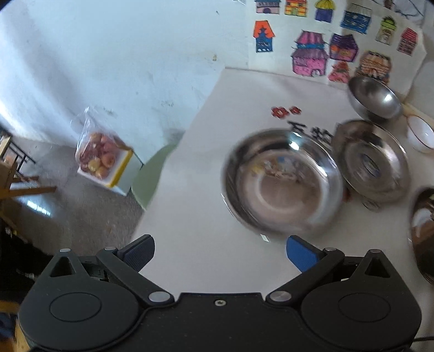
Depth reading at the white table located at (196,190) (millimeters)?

304 mm

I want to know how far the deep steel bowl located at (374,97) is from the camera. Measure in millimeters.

307 mm

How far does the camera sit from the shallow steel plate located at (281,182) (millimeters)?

288 mm

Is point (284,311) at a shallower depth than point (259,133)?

yep

